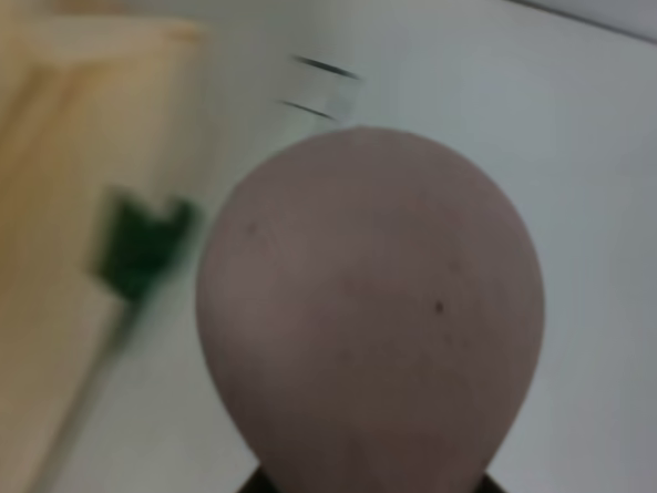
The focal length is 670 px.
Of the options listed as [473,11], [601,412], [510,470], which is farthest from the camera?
[473,11]

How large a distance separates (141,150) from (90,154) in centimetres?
3.1

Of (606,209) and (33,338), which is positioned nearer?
(606,209)

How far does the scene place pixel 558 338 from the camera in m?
0.347

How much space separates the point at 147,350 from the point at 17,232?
0.107 m

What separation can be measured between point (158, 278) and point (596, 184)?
0.820ft

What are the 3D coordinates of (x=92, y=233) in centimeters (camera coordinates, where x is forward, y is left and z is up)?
(40.3, 13.9, 0.8)

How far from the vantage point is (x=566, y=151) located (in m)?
0.361

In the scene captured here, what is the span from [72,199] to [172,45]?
0.357ft

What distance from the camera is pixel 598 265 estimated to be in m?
0.348

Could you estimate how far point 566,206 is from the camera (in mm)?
357

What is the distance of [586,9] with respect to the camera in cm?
36.8

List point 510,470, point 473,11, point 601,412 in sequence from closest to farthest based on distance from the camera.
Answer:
point 601,412 < point 510,470 < point 473,11

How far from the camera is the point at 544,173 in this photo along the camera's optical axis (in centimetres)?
36.2

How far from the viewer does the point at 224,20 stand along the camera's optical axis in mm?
416

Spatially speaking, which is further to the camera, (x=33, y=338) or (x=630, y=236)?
(x=33, y=338)

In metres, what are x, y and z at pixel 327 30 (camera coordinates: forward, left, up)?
(0.402, 0.001, 0.128)

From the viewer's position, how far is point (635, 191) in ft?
1.147

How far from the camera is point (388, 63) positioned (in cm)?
39.3

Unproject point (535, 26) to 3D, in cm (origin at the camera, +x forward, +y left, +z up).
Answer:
(37.5, -11.5, 12.2)

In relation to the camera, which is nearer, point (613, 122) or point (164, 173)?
point (613, 122)

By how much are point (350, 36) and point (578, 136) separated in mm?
143

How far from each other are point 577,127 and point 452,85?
0.072 metres
